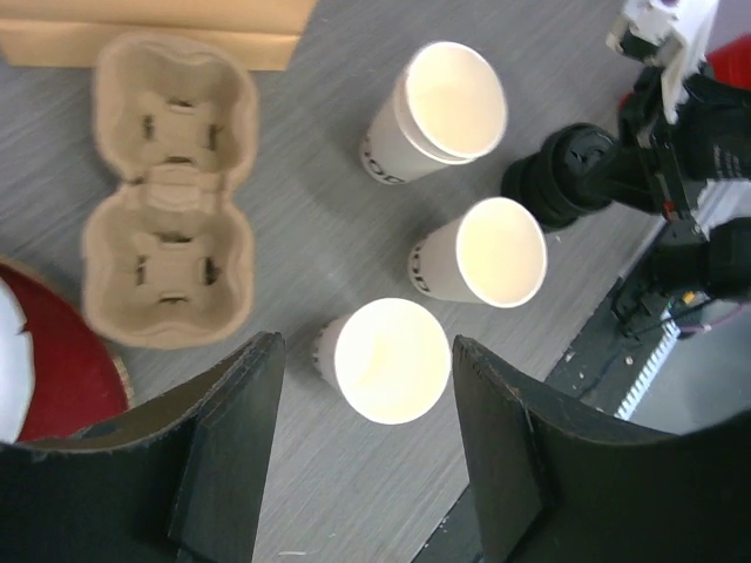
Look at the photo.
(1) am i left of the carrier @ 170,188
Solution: No.
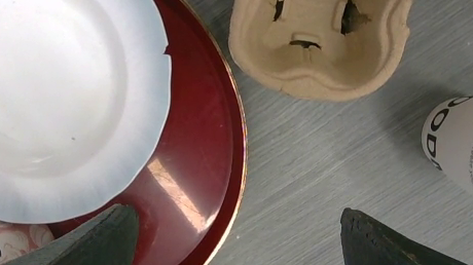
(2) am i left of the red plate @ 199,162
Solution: No.
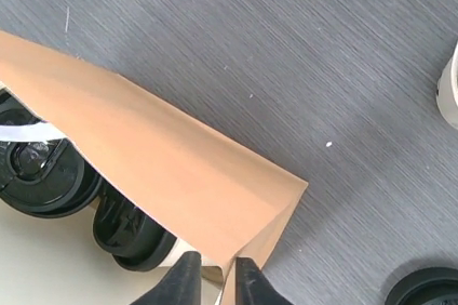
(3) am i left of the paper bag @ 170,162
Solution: No.
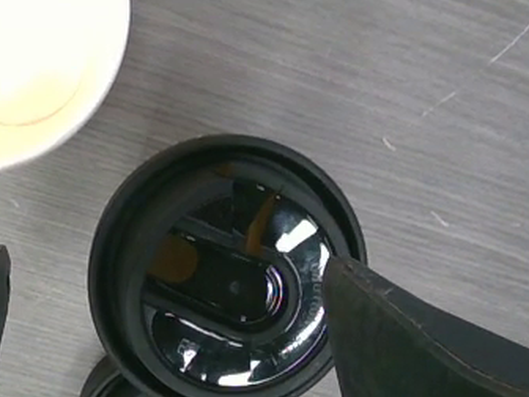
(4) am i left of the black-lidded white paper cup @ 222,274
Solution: Yes.
